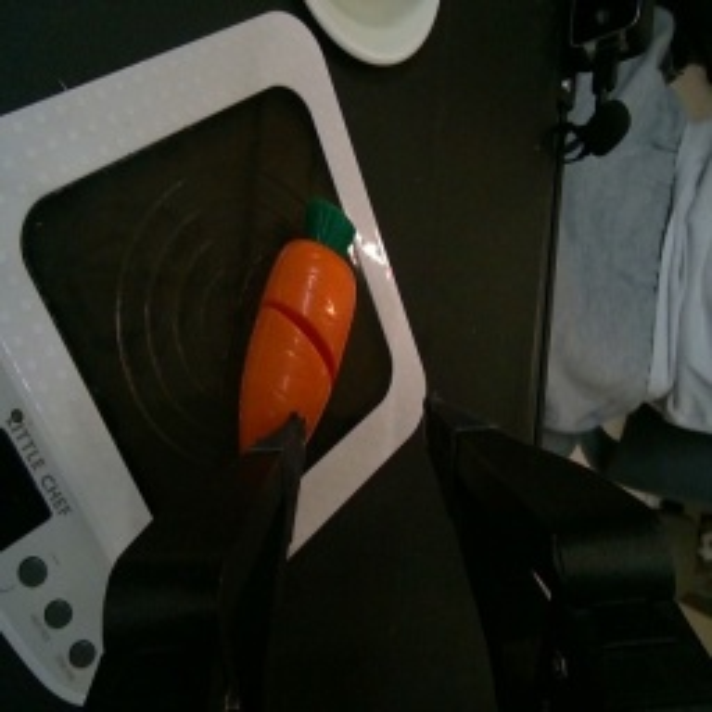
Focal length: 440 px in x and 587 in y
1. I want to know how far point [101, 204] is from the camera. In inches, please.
6.0in
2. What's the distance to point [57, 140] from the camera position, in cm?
14.3cm
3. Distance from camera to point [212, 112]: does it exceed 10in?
no
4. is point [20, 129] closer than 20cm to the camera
yes
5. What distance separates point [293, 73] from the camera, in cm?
18.0cm
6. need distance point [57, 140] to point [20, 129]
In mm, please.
10mm
